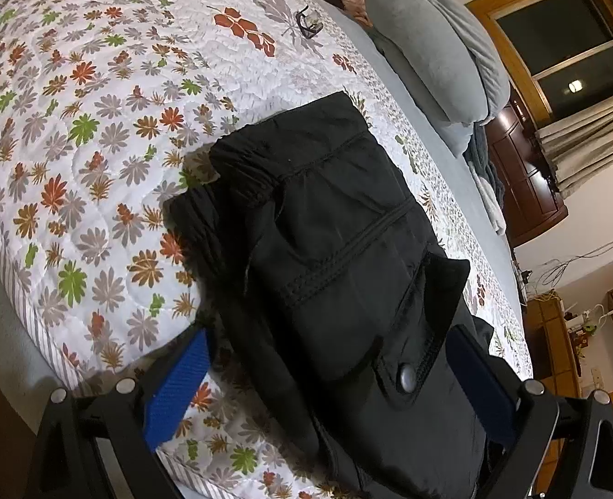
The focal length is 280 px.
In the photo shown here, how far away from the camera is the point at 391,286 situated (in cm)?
14.2

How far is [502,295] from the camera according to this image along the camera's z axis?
0.753m

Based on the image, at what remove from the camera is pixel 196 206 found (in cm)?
10.2

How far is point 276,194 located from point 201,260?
1.60 inches

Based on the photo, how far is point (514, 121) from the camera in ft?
4.502

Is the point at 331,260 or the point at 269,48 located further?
the point at 269,48

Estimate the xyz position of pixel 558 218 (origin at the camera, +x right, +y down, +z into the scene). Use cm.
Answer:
(189.3, -24.6, 150.2)

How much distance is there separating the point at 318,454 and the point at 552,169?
219.1 centimetres

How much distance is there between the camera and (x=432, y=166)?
65.1cm

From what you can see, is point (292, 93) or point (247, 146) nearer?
point (247, 146)

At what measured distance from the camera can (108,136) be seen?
0.300 feet

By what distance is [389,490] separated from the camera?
0.107 m

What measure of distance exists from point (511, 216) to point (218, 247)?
2.150 metres

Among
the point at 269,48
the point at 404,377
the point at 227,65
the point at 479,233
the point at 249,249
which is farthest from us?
the point at 479,233

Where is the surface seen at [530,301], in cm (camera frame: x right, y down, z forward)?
(203.8, 47.5, 196.3)

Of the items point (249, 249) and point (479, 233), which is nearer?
point (249, 249)

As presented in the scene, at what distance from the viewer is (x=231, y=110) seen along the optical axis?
15.8cm

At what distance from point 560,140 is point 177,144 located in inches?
84.77

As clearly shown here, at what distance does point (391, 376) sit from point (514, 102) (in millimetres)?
2077

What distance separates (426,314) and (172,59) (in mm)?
222

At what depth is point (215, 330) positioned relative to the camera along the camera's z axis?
0.356ft

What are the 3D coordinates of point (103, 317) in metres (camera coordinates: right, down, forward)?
(-0.074, 0.024, 0.080)

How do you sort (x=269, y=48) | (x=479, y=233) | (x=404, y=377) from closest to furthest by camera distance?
1. (x=404, y=377)
2. (x=269, y=48)
3. (x=479, y=233)
